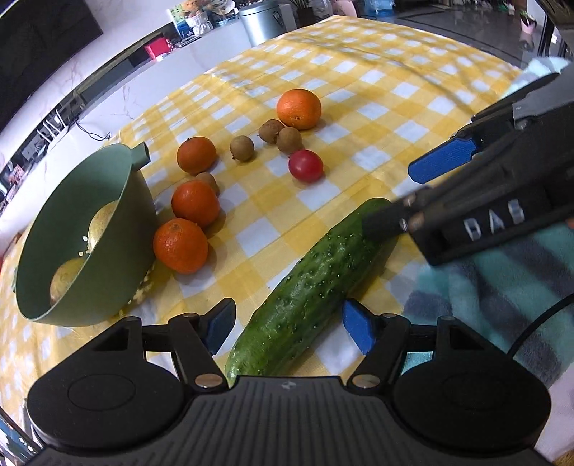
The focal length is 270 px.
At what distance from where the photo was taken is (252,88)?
1.204 feet

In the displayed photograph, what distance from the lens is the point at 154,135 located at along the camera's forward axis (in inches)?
14.76

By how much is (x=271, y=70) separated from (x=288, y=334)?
426 millimetres

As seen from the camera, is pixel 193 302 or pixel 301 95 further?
pixel 301 95

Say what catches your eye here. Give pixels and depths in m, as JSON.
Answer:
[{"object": "steel bin", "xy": [259, 21], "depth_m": 1.177}, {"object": "green strainer bowl", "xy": [143, 214], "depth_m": 0.192}, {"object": "red tomato", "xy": [305, 165], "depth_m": 0.218}, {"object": "green cucumber", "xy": [308, 286], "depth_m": 0.139}]

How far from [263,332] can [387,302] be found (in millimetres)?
85

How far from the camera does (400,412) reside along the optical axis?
0.154ft

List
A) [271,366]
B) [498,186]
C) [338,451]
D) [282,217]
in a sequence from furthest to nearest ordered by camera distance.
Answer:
[282,217] → [271,366] → [498,186] → [338,451]

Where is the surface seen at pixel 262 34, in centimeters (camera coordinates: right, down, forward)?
(-15.3, -122.9, 125.8)

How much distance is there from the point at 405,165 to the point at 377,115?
8.4 centimetres

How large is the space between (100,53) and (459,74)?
1.920 meters

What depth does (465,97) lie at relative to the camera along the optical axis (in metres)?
0.254

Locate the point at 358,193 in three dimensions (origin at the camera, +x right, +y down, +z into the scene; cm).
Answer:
(5.8, -3.8, 21.5)

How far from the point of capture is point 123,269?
17.2 centimetres

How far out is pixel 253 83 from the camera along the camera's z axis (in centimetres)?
37.7

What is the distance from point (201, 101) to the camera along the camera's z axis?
0.390m

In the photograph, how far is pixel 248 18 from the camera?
117.3 cm

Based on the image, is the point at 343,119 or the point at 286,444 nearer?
the point at 286,444
